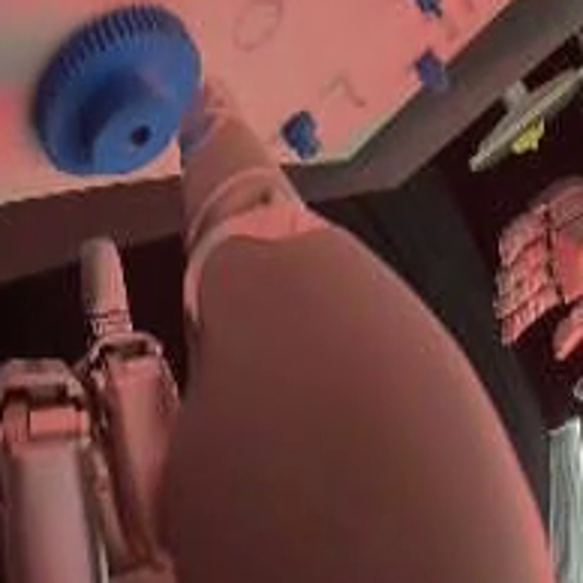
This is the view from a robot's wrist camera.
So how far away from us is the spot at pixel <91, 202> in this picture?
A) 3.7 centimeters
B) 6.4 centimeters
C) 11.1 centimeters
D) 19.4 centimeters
D
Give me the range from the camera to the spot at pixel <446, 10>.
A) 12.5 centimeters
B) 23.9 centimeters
B
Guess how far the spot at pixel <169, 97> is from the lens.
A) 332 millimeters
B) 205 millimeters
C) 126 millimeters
C
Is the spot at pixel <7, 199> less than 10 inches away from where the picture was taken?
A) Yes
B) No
A
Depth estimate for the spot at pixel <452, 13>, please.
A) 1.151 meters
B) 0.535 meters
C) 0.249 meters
C
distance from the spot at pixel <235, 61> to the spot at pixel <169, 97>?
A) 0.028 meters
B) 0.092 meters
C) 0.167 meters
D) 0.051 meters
D
